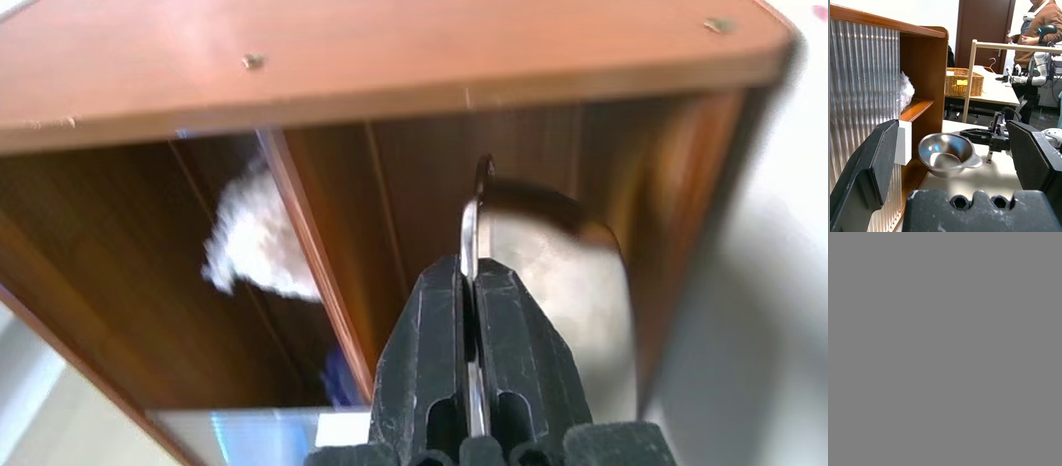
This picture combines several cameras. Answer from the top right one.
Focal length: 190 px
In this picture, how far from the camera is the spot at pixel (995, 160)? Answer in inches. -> Somewhere near 19.6 inches.
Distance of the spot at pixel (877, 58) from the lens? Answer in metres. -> I'd say 0.200 metres.
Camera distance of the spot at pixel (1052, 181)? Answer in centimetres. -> I'd say 7.2 centimetres.
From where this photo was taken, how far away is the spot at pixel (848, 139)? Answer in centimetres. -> I'd say 17.1 centimetres.
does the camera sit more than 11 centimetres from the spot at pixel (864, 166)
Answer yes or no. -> no
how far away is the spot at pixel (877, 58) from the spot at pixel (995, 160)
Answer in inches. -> My estimate is 15.7 inches.
